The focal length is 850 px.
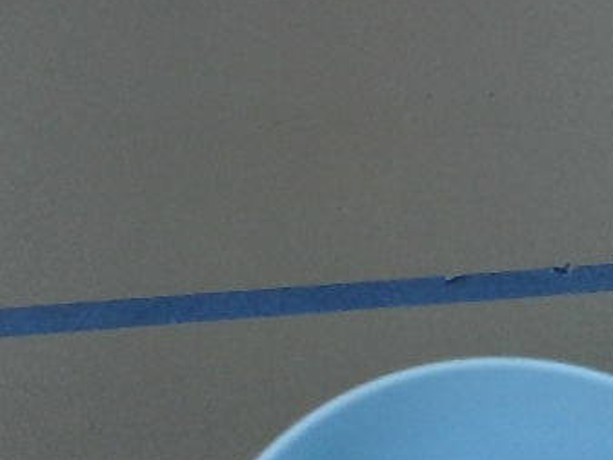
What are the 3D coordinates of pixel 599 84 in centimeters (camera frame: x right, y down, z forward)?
(9.9, -5.0, 28.3)

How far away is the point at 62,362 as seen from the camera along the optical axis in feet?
0.741

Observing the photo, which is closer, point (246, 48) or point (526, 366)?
point (526, 366)

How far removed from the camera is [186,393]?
215 millimetres

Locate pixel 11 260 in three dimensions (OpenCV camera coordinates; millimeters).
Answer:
(-83, 9, 252)

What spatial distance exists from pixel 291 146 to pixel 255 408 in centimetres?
9.6

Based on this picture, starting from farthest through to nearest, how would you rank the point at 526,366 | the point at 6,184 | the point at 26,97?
1. the point at 26,97
2. the point at 6,184
3. the point at 526,366

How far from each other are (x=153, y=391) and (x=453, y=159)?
0.116 meters

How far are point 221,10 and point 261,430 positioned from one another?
0.592 ft

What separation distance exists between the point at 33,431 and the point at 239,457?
52 millimetres

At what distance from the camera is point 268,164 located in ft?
0.885

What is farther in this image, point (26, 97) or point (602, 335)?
point (26, 97)

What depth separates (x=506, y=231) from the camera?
0.793 ft

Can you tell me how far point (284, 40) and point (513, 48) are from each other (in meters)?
0.082

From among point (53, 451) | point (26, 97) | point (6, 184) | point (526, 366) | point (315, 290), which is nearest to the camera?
point (526, 366)

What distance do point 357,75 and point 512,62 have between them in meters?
0.054

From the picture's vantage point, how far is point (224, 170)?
270mm

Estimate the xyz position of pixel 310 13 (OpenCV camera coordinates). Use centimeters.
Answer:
(0.2, -8.0, 32.4)

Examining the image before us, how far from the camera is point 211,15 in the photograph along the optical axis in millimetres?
328

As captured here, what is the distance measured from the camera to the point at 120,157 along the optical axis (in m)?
0.278

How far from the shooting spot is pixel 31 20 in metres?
0.334

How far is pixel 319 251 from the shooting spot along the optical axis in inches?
9.58

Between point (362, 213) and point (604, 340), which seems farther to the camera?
point (362, 213)
